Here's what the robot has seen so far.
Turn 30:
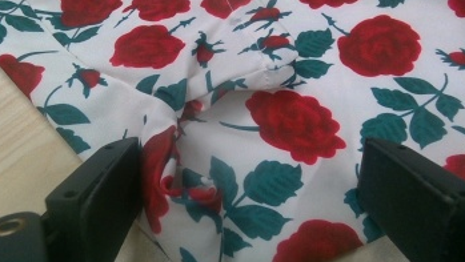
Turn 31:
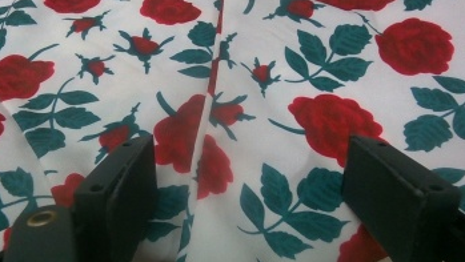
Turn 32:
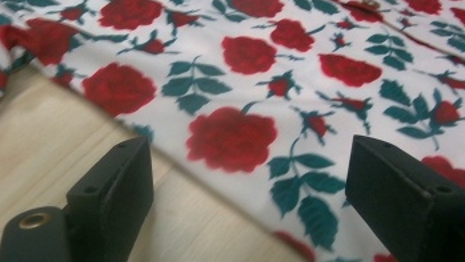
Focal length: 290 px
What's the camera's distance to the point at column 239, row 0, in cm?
~18.8 centimetres
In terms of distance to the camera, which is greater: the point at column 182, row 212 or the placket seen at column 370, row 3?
The placket seen at column 370, row 3
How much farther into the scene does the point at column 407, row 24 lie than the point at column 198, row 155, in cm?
~7.6 centimetres
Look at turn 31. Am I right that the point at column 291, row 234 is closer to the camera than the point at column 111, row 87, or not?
Yes
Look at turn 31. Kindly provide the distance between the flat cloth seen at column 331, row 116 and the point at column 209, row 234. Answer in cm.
~7.1 centimetres
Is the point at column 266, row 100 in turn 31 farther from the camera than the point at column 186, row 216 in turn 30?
Yes
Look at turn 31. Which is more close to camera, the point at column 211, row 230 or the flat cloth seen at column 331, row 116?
The point at column 211, row 230
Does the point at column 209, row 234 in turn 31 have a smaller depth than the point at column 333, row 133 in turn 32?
Yes
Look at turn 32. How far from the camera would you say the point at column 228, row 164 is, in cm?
~11.9 centimetres
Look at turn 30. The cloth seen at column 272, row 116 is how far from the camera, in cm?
~11.7 centimetres
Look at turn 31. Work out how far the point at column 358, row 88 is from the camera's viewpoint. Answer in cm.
~12.9 centimetres
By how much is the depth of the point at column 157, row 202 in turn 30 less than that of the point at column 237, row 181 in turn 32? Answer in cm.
4.4 centimetres
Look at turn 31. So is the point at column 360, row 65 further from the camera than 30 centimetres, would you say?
No
